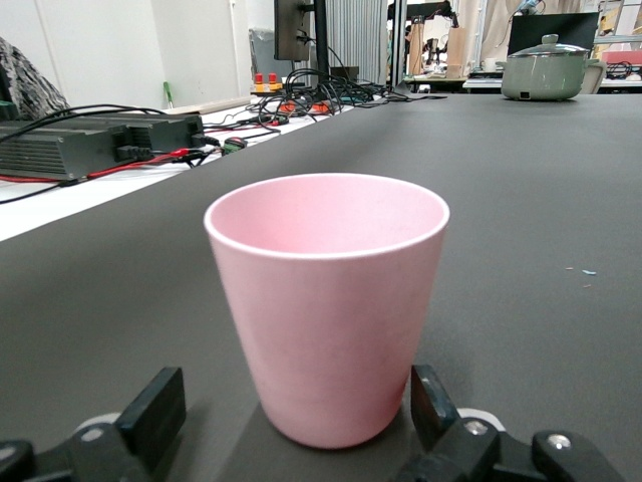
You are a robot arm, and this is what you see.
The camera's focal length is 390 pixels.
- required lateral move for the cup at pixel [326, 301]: Right
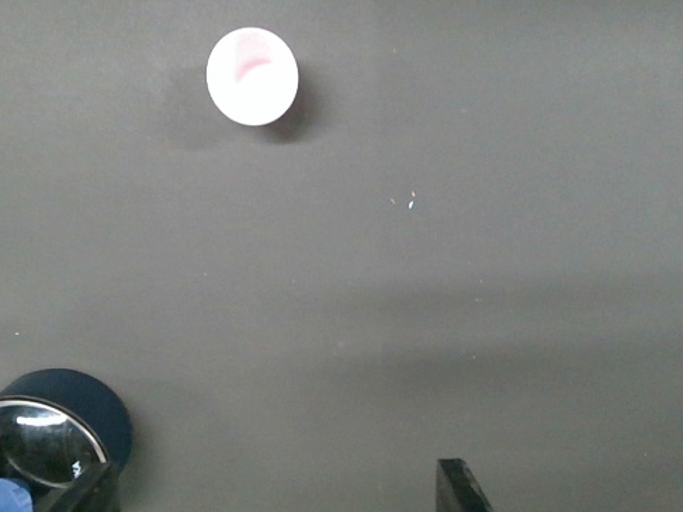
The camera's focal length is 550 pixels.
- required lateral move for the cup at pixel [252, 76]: Left
